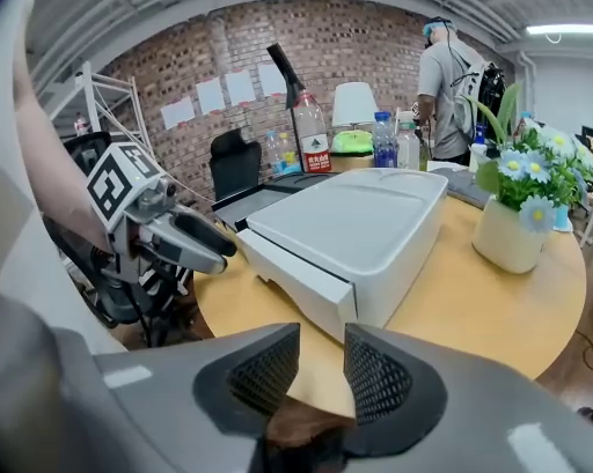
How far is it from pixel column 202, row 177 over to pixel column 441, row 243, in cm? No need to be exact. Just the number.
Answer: 190
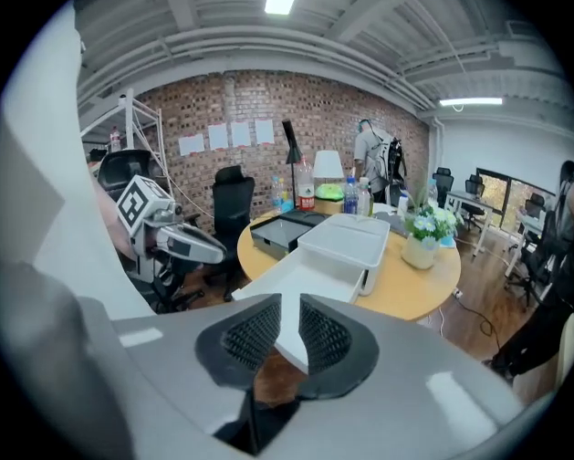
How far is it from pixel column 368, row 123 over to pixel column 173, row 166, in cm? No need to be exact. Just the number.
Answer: 233
